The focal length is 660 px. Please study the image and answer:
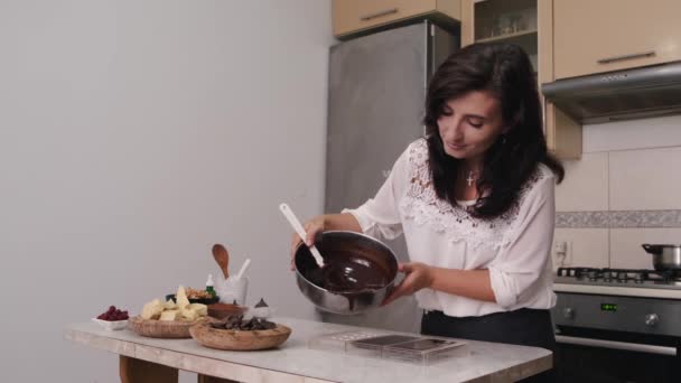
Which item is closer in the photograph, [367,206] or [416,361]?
[416,361]

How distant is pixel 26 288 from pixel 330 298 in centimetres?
128

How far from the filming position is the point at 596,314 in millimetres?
2152

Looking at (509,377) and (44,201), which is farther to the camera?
(44,201)

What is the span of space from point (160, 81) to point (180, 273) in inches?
27.3

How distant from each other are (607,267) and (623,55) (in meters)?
0.84

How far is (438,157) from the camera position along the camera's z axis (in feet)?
4.70

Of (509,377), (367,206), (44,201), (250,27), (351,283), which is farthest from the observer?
(250,27)

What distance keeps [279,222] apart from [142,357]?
1.59 meters

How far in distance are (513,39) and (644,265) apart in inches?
41.3

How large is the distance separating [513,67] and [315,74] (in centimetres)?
181

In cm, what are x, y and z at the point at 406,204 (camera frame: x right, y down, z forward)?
(15, 3, 147)

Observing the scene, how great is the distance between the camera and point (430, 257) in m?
1.42

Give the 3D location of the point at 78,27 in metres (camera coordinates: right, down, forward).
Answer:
(-0.84, -0.52, 2.12)

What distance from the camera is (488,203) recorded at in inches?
52.9

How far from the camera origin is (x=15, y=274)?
1.95 m

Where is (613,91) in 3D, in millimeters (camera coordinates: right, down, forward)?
(960, -353, 2340)

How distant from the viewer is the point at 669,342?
6.65 feet

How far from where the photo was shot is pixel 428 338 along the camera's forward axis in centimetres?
121

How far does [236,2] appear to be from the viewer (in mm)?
2662

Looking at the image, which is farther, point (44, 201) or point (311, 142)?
point (311, 142)

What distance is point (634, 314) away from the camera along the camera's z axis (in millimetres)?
2076

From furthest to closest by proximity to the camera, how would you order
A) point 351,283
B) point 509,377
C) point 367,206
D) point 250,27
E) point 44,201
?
point 250,27
point 44,201
point 367,206
point 351,283
point 509,377
